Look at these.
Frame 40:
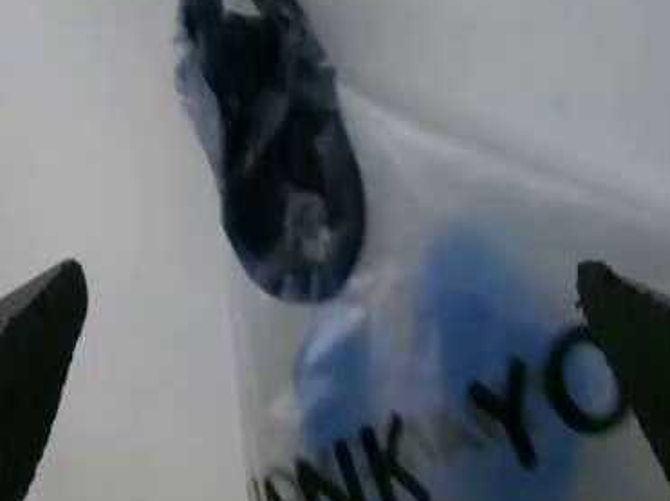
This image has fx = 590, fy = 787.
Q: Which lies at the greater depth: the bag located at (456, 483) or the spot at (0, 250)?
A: The spot at (0, 250)
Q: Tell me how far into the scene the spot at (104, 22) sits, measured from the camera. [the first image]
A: 11.3 in
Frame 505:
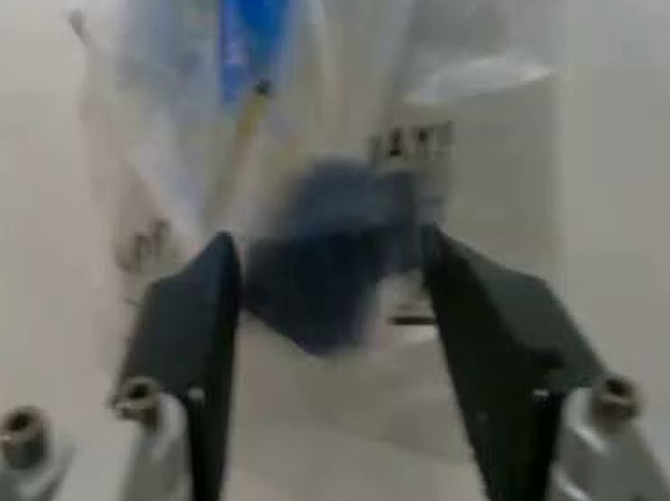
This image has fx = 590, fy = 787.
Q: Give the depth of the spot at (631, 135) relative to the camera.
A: 11.2 in
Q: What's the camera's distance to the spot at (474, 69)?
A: 11.4 in
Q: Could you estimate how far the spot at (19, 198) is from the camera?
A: 16.3 in
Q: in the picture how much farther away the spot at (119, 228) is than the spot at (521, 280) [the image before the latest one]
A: 3.9 in
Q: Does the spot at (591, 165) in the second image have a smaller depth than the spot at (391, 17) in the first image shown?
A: No
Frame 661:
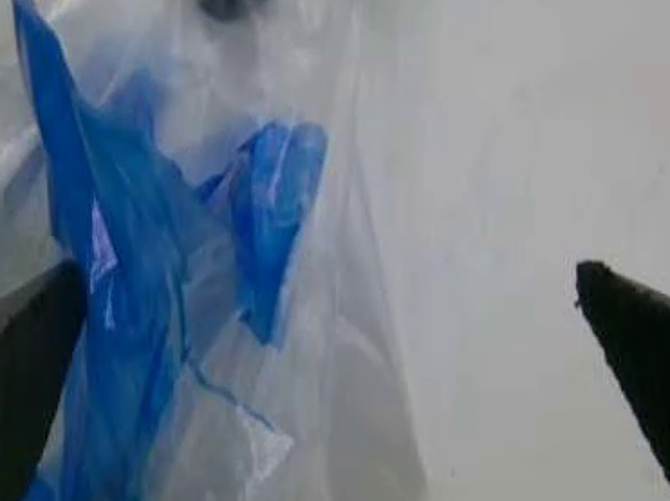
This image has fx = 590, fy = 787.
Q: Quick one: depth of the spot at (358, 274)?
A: 9.4 in
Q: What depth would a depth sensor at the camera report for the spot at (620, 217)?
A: 9.5 in
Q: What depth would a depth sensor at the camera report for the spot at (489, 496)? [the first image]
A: 8.9 in
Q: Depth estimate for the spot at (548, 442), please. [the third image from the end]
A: 8.5 in
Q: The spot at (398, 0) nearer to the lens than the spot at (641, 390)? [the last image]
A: No
